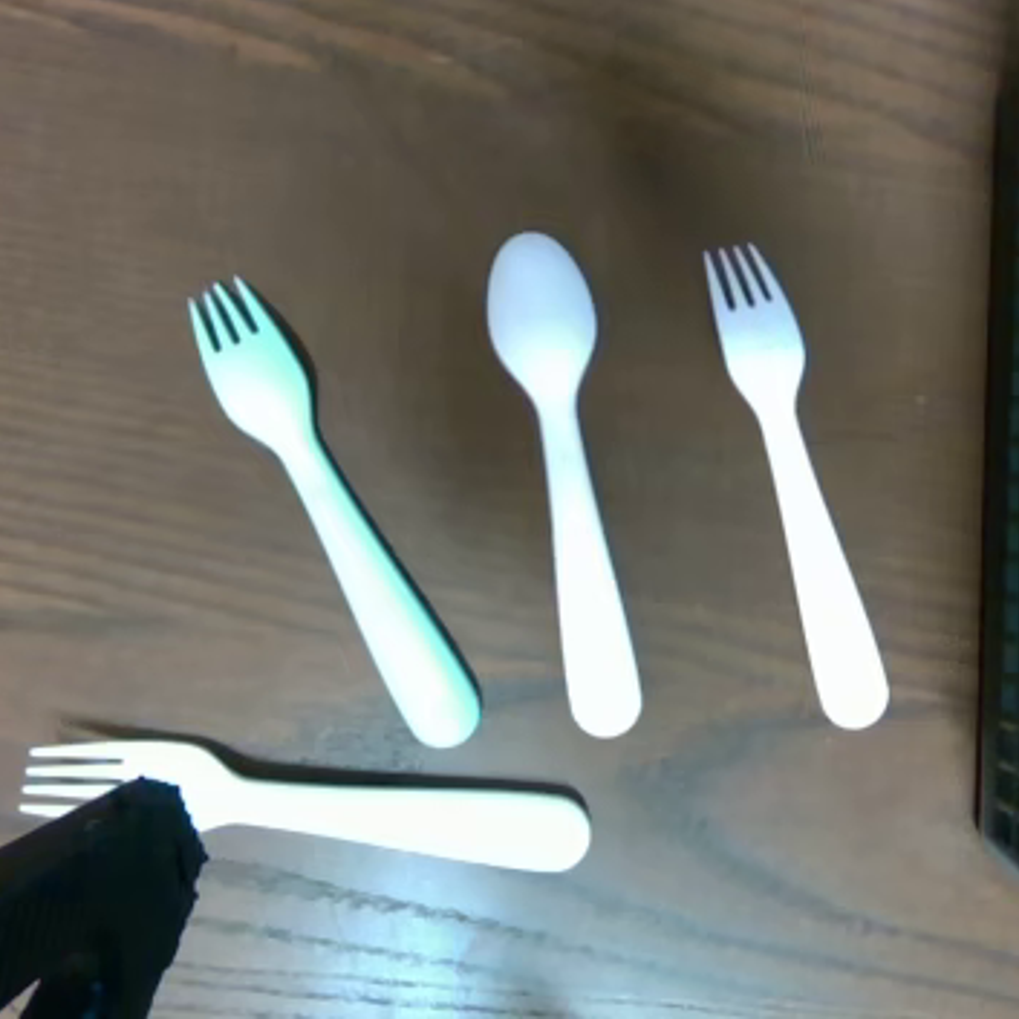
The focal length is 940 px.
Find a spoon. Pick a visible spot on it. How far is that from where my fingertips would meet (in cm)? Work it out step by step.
Where the fingertips would meet: pixel (612, 833), depth ≈ 9.5 cm
Spoon: pixel (541, 310), depth ≈ 29.3 cm
Ahead = object depth - fingertip depth = 29.3 - 9.5 = 19.8 cm
Right of the fingertips ≈ -2.4 cm
Down from the fingertips ≈ -9.3 cm
Straight-line distance = √(ahead² + right² + down²) = √(19.8² + (-2.4)² + (-9.3)²) = 22.0 cm
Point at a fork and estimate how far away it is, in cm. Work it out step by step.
Pixel: (760, 330)
Edge pixels: (738, 250), (857, 726)
Span in pixels = √((857 - 738)² + (726 - 250)²) = 491 px
True span ≈ 15.8 cm
Distance = focal length · true span / span in pixels = 940 · 15.8 / 491 = 30.2 cm
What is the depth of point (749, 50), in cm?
31.6
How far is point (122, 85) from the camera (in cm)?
29.4
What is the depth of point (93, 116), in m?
0.293
